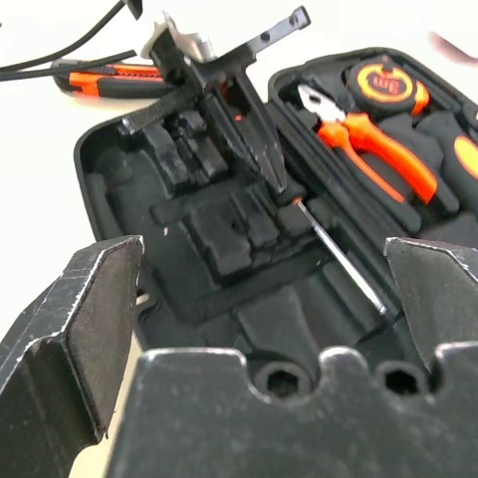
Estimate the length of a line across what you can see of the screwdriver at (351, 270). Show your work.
True span ≈ 8.4 cm
Opposite edges: (295, 199), (385, 313)
Apparent span = √((385 - 295)² + (313 - 199)²) = 145 px
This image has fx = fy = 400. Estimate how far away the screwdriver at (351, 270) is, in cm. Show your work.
Distance = focal length × true span / apparent span = 400 × 8.4 / 145 = 23.2 cm
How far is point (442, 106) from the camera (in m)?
0.304
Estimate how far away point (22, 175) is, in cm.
27.6
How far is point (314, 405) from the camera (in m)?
0.045
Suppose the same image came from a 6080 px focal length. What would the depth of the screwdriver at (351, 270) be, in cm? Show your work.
Distance = focal length × true span / apparent span = 6080 × 8.4 / 145 = 352.2 cm
